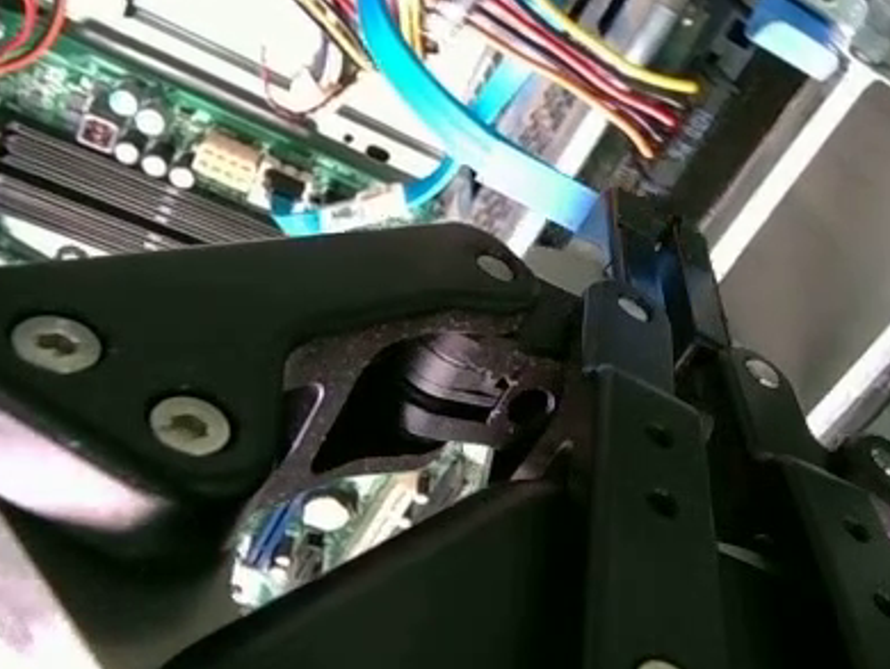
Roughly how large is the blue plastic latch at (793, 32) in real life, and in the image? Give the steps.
True size ~ 1.7 cm
Opposite edges: (755, 9), (837, 59)
Apparent size = sqrt((837 - 755)**2 + (59 - 9)**2) = 96 px
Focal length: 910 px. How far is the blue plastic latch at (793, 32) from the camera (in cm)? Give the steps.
Distance from the camera = focal length * true size / apparent size = 910 * 1.7 / 96 = 16.1 cm
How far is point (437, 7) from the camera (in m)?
0.153
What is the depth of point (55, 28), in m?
0.266
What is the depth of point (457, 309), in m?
0.103
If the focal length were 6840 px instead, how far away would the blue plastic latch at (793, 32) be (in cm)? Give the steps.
Distance from the camera = focal length * true size / apparent size = 6840 * 1.7 / 96 = 121.1 cm
